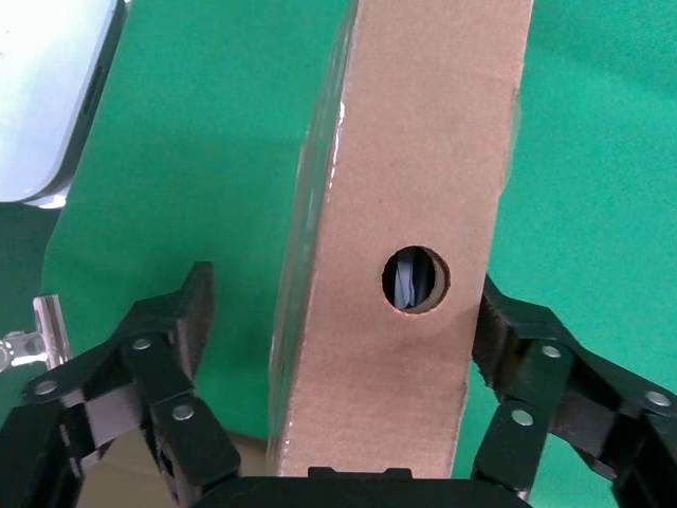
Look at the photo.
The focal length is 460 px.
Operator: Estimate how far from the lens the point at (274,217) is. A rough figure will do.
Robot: About 34 centimeters
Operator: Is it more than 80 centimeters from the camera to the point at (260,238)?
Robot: No
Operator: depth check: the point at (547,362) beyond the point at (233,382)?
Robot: No
